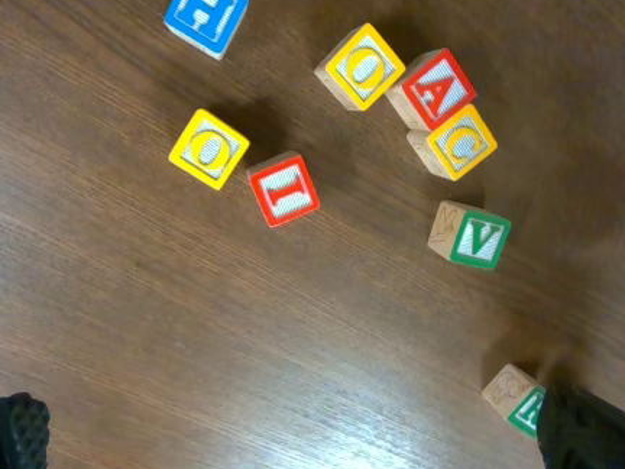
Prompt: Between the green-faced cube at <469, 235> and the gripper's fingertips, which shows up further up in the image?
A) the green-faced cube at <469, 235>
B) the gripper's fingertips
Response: A

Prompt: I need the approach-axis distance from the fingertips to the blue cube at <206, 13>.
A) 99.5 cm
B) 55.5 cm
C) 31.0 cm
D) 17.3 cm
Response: D

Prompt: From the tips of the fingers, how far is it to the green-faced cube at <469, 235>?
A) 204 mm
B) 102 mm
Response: A

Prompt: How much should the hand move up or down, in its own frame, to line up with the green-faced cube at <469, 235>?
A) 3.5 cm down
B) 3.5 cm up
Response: A

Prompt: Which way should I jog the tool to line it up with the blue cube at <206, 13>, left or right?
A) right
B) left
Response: B

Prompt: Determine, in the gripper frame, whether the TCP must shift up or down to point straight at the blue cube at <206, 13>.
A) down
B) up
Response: B

